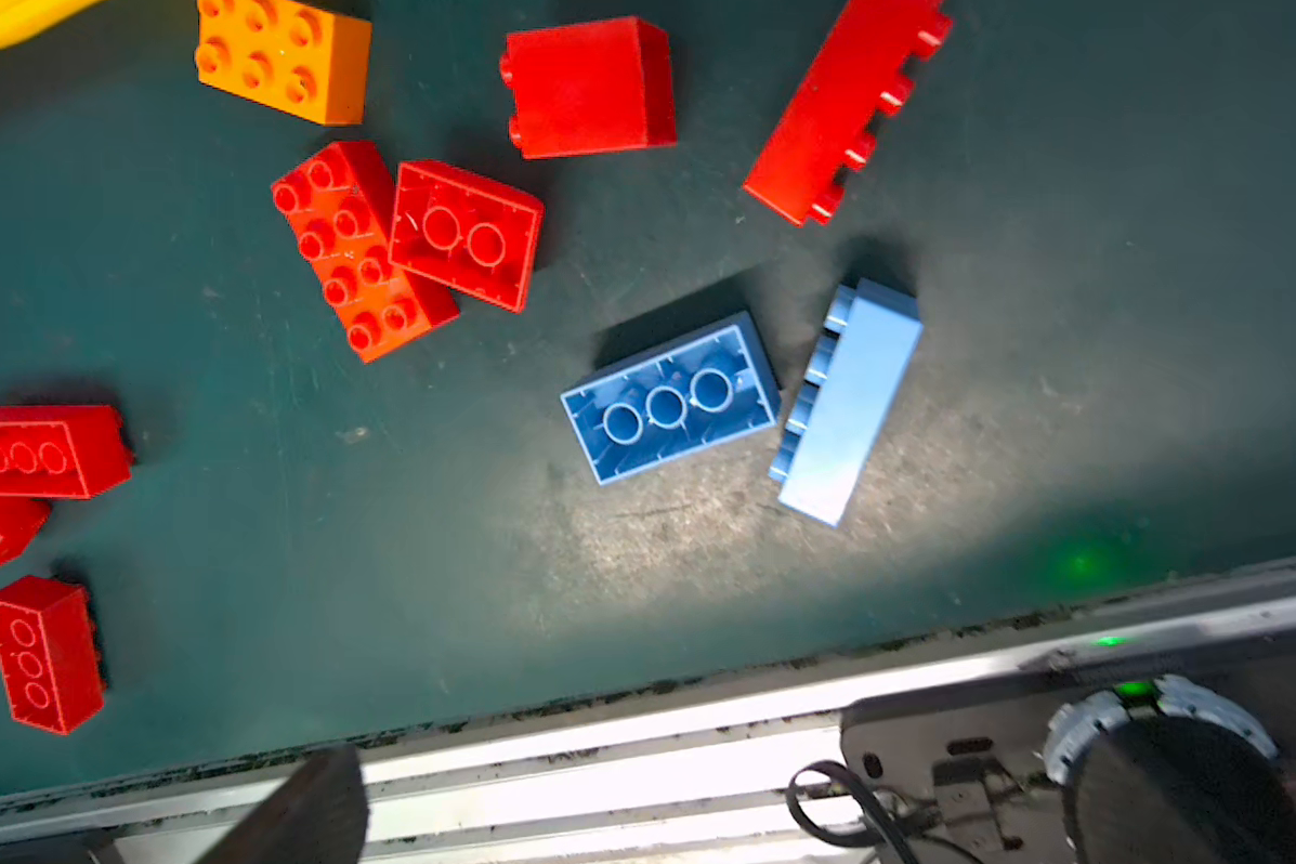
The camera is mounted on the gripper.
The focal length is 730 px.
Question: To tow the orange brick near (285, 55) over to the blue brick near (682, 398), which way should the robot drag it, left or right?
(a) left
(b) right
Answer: (b)

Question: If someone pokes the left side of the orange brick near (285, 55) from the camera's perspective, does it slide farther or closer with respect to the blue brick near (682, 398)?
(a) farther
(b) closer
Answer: (b)

